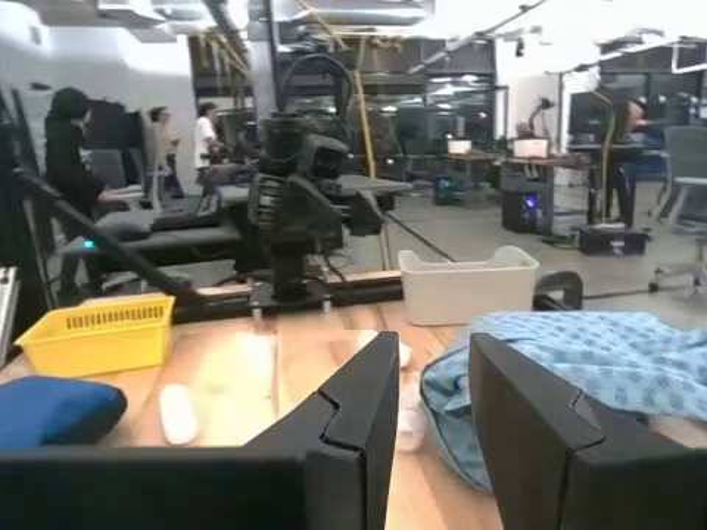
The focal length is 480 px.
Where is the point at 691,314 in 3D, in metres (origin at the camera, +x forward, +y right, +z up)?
(2.742, 2.069, -0.302)

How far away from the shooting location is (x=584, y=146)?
14.671ft

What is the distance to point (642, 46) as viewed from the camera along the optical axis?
184.12 inches

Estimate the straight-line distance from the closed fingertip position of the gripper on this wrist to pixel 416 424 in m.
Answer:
0.312

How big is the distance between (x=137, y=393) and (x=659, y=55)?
19.109 ft

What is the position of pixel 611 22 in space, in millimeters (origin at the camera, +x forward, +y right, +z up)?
(4700, 2663, 2499)

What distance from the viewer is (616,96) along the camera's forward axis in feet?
13.769

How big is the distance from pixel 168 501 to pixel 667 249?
491.8 cm

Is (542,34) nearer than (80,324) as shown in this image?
No

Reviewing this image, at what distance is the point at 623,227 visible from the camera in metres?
4.289

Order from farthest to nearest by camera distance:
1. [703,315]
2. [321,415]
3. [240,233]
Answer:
[703,315] > [240,233] > [321,415]

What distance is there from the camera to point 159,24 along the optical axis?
441.6 cm

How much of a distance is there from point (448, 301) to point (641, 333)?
0.269 meters

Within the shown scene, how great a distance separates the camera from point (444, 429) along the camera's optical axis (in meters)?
0.356

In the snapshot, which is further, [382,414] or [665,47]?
[665,47]

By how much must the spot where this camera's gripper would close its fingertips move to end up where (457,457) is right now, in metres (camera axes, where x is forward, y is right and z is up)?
(0.240, 0.057, -0.123)

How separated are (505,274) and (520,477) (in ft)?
1.977

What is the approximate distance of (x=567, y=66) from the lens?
15.953 feet

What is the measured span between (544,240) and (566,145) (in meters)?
0.978

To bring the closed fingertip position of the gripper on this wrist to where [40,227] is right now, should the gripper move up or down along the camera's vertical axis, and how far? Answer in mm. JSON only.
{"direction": "up", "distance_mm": 72}

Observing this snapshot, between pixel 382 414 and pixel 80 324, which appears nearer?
pixel 382 414

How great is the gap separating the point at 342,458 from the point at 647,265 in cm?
449.5

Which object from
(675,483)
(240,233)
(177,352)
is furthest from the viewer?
(240,233)

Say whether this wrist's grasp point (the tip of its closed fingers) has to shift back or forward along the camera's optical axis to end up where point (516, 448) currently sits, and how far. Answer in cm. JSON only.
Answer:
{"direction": "back", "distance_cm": 3.3}

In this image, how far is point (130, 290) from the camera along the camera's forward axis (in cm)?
88.3

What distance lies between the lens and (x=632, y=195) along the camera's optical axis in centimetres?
432.4

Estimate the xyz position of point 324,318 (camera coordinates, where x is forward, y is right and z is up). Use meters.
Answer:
(0.726, -0.041, -0.080)
